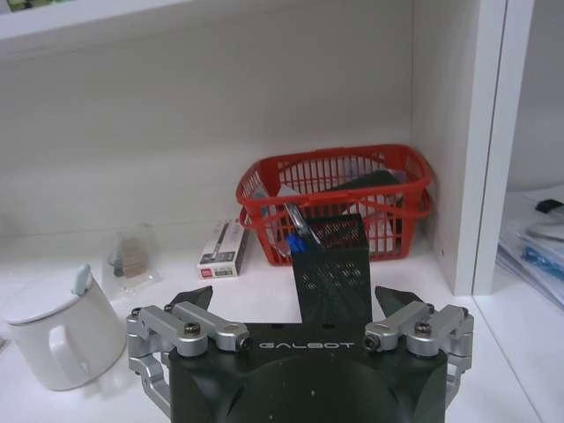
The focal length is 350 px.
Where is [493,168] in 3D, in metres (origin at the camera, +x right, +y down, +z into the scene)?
(0.194, -0.041, 0.307)

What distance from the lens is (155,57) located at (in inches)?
20.55

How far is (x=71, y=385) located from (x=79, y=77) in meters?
0.459

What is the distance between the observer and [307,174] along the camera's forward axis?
1.857ft

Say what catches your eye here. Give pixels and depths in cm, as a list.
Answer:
- holder (328, 276): 31.5 cm
- red basket (337, 201): 39.0 cm

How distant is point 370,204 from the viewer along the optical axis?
0.388 m

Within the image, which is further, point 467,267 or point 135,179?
point 135,179

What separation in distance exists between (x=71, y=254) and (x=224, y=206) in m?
0.285

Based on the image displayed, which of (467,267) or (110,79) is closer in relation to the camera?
(467,267)

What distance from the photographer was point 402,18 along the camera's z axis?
0.458 meters

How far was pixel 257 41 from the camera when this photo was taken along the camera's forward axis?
49.4 centimetres

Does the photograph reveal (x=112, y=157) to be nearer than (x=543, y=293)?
No

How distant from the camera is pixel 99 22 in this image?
30.9cm

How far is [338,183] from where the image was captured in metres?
0.560

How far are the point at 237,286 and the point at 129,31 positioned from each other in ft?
1.137

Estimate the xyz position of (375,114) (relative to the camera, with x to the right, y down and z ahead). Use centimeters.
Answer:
(14.9, -15.2, 51.9)

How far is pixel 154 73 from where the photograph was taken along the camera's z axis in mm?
533

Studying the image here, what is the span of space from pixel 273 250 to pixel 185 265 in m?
0.148
